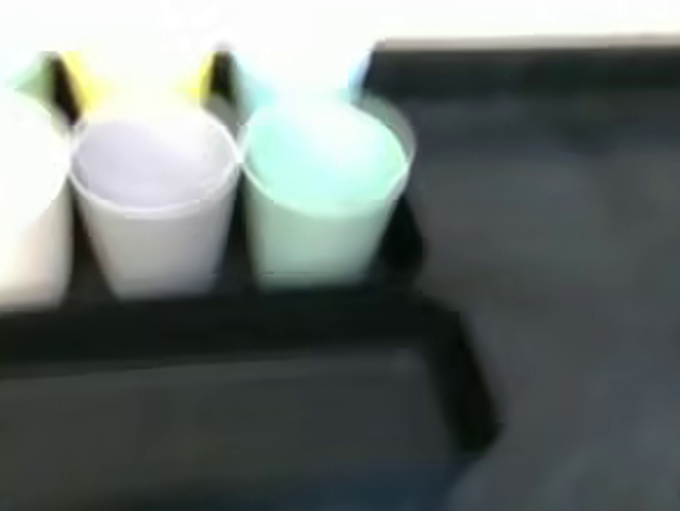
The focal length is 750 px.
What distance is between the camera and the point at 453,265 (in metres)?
0.427

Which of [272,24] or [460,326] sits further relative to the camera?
[272,24]

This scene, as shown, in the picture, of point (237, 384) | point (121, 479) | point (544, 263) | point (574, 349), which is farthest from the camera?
point (544, 263)

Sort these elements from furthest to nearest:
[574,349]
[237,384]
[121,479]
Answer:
[574,349]
[237,384]
[121,479]

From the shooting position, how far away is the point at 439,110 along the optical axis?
1.674 ft

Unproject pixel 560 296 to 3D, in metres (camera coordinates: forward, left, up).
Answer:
(0.425, -0.121, -0.022)

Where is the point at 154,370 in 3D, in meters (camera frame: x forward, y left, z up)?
(0.351, 0.088, -0.054)

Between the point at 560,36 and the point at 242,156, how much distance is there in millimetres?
278

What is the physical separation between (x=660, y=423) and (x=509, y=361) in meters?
0.077

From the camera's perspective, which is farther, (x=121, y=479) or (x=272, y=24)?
(x=272, y=24)

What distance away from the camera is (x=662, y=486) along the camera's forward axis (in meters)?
0.356

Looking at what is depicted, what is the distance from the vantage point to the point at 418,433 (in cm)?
35.1

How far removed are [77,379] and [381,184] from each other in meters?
0.169

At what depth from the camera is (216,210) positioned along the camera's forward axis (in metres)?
0.323

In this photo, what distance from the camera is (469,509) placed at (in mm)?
332

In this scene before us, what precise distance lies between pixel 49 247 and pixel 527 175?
11.82 inches

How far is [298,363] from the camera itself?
365mm

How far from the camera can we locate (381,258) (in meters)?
0.411

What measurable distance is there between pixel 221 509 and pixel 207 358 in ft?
0.242

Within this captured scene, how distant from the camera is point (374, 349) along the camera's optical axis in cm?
37.2

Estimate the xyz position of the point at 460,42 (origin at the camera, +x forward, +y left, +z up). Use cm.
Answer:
(48.9, -7.7, 13.7)

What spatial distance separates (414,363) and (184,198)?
13.8cm

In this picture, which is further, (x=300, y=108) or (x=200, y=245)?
(x=300, y=108)
